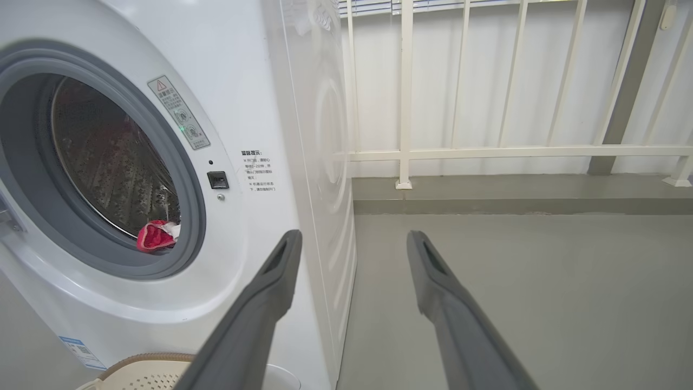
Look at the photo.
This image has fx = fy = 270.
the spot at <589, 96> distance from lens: 112.7 centimeters
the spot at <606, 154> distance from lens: 113.1 centimeters
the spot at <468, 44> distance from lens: 108.8 centimeters
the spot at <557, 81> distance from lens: 108.1 centimeters
